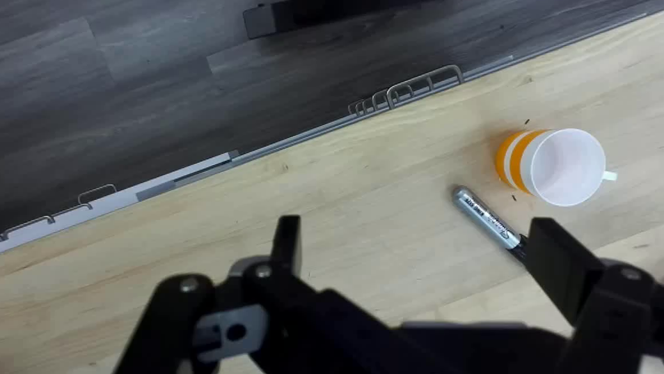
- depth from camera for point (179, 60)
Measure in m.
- 1.24 m
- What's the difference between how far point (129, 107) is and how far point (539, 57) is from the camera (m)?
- 0.81 m
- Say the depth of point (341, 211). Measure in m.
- 0.47 m
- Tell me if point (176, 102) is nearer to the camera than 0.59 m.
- no
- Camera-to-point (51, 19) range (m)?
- 1.21 m
